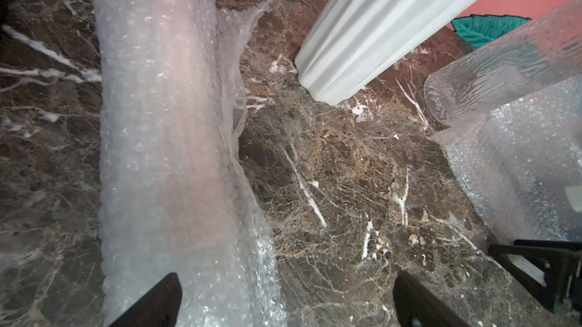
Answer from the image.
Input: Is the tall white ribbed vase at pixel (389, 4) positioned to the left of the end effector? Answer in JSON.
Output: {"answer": false}
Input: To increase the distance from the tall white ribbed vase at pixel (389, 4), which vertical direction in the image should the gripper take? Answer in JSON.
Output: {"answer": "down"}
